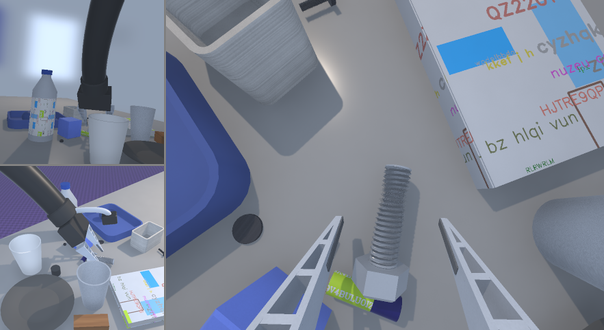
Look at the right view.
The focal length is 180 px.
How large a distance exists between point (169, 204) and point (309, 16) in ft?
0.626

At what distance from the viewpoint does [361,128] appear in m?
0.146

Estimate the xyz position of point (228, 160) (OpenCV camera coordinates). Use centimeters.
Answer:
(-10.8, -0.3, 12.0)

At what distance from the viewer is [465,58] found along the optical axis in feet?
0.444

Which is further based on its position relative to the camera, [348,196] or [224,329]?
[348,196]

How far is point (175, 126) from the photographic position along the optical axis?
138 millimetres

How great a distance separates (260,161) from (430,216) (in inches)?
5.54

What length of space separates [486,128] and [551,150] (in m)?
0.049

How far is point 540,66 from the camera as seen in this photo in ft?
0.448

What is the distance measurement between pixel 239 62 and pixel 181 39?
0.081 ft

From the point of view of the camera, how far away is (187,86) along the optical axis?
0.134 m

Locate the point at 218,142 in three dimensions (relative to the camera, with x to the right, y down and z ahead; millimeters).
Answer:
(-117, -16, 123)

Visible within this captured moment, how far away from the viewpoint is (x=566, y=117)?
5.12 inches

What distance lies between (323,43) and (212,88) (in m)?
0.100

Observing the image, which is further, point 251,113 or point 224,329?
point 251,113

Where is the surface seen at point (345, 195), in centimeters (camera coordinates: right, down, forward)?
(-3.1, 2.4, 13.7)

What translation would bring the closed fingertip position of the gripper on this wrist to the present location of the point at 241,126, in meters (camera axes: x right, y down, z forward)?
(-0.121, -0.067, 0.029)

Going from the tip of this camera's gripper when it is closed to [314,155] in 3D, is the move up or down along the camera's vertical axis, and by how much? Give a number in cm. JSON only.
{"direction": "up", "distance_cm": 4.3}

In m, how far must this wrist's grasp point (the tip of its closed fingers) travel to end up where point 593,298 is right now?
0.165

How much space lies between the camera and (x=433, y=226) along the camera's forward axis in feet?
0.443

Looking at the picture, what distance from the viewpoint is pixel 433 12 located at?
14.1 centimetres

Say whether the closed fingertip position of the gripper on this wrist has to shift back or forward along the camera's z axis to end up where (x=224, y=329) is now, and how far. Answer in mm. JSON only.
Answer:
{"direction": "back", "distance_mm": 37}

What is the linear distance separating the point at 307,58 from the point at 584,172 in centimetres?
24.6

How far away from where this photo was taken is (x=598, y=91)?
0.442 ft
